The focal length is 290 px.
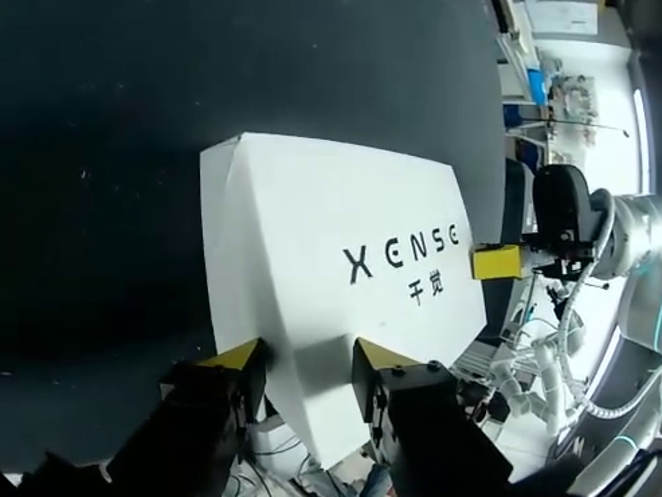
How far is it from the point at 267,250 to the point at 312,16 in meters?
0.170

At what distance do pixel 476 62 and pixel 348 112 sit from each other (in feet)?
1.308

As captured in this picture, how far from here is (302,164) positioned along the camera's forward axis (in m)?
0.112

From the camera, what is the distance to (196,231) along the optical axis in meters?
0.129

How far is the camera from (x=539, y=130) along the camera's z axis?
2.903m

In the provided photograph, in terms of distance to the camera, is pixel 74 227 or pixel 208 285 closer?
pixel 74 227

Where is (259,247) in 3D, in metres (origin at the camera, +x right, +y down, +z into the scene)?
(-0.026, 0.000, 0.100)

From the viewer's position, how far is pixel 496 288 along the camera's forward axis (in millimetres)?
1029

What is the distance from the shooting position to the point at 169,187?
0.115 metres

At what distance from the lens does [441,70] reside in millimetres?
283

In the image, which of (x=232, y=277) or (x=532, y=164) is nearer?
(x=232, y=277)

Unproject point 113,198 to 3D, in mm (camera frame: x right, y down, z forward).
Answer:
(-95, -22, 96)

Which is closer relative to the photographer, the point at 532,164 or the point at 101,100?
the point at 101,100

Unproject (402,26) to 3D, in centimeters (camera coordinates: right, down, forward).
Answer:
(7.9, -22.7, 21.8)

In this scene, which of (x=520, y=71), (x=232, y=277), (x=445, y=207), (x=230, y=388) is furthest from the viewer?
(x=520, y=71)

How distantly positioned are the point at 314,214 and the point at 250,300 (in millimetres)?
43

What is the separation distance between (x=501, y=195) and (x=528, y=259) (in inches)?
17.79

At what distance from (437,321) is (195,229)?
15.2cm

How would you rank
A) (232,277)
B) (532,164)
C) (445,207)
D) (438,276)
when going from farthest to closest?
(532,164) > (445,207) > (438,276) > (232,277)

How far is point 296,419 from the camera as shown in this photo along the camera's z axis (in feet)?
0.342

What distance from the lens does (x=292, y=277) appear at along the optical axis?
0.337ft

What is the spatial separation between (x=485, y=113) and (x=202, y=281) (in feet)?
1.731

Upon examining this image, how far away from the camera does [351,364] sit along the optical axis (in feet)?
0.380
